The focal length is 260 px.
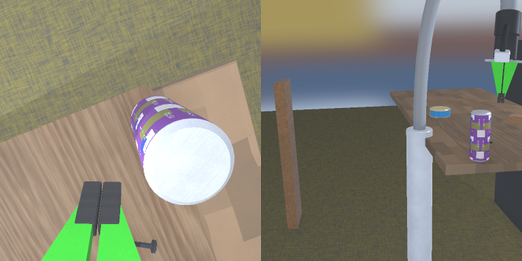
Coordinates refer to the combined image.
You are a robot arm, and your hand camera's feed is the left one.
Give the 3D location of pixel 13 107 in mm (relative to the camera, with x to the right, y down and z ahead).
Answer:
(-462, -92, 1013)

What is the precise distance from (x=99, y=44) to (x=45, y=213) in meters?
0.803

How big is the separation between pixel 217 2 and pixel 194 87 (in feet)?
2.820

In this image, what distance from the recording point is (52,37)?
96.2cm

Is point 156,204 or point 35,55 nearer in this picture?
point 156,204

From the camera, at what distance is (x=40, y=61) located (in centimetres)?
97.9

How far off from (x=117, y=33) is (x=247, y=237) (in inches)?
33.21

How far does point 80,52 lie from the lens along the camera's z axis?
0.980 metres

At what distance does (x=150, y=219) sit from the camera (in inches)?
11.94

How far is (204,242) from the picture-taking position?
31.5 centimetres

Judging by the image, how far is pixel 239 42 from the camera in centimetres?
100.7

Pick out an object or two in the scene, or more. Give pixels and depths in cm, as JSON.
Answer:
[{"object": "can", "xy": [180, 151], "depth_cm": 14.3}, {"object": "bolt", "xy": [147, 246], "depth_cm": 30.0}]

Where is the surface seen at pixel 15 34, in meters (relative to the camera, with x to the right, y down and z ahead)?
(-0.426, -0.358, 0.951)

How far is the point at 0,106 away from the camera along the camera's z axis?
1.010 m

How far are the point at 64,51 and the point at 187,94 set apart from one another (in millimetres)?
813

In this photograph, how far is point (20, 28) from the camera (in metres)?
0.948
